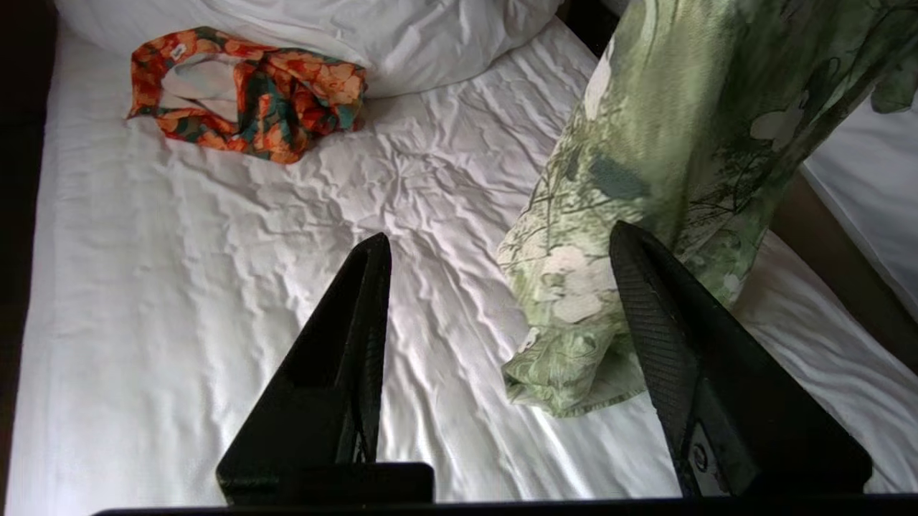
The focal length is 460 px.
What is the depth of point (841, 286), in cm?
122.1
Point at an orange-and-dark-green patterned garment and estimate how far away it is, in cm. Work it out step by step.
Position in the image: (240, 95)
Edge pixels: (232, 150), (257, 44)
Span in pixels = sqrt((257 - 232)^2 + (150 - 44)^2) = 109 px
True span ≈ 20.2 cm
Depth = focal length * true span / span in pixels = 460 * 20.2 / 109 = 85.2 cm
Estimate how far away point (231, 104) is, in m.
0.84
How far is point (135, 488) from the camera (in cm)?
52.2
